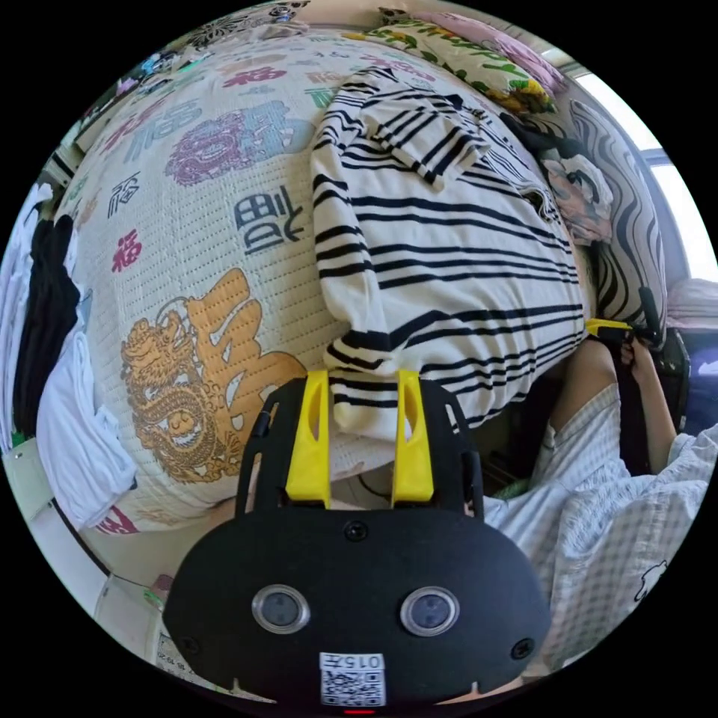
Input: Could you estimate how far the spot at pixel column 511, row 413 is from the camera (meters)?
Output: About 0.917m from the camera.
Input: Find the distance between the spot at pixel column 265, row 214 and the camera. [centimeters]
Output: It's roughly 15.2cm from the lens.
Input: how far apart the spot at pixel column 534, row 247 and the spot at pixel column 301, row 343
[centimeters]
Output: It comes to 39.3cm.
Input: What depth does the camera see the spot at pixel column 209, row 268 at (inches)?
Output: That's 5.7in.
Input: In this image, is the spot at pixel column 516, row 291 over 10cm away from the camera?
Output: Yes
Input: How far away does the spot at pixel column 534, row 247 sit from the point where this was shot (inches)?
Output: I'd say 9.8in.
